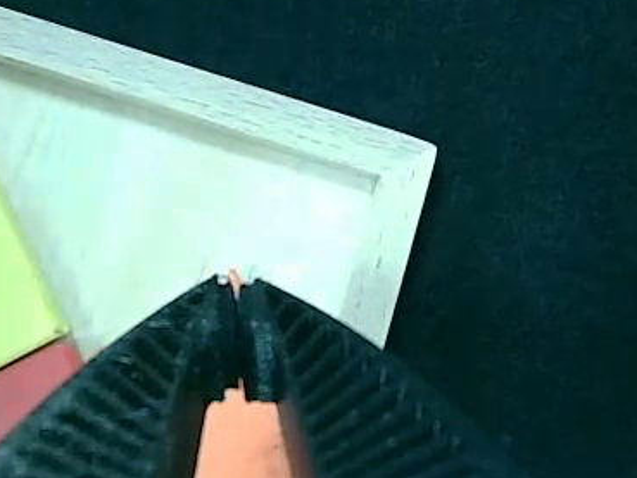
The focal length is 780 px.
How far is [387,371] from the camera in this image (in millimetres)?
113

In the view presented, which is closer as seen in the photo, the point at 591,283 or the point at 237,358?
the point at 237,358

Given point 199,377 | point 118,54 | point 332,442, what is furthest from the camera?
point 118,54

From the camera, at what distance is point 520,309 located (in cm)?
17.5

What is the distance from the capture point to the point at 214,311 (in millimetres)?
129

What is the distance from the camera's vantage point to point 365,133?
0.559 feet

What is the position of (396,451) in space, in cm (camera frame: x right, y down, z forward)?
(0.9, 2.6, 9.7)

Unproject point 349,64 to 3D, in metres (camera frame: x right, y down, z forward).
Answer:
(0.007, -0.040, 0.177)

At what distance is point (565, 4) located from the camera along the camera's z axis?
0.602 feet

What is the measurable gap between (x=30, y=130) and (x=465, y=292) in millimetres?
101

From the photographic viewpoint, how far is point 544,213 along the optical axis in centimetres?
17.8

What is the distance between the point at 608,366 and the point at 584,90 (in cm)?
6.3

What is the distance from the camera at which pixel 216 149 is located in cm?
17.1

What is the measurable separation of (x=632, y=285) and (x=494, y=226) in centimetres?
3.3

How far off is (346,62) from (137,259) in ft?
0.211

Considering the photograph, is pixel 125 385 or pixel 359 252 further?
pixel 359 252

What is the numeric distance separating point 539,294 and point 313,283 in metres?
0.050

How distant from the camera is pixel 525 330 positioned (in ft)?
0.573

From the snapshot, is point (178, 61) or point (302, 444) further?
point (178, 61)

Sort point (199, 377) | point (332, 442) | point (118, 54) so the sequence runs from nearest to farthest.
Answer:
point (332, 442)
point (199, 377)
point (118, 54)

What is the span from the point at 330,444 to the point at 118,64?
104 mm

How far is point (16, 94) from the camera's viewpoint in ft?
0.551

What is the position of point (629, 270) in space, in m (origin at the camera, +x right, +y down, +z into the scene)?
(0.069, 0.007, 0.178)
